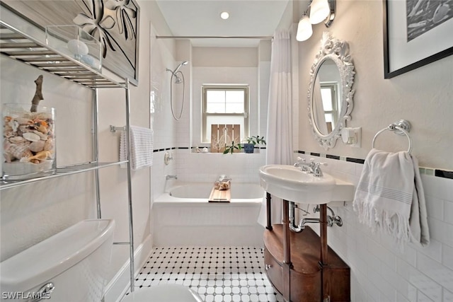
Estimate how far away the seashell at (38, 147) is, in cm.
65.3
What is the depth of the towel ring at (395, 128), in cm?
85.5
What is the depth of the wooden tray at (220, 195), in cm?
223.0
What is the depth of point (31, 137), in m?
0.64
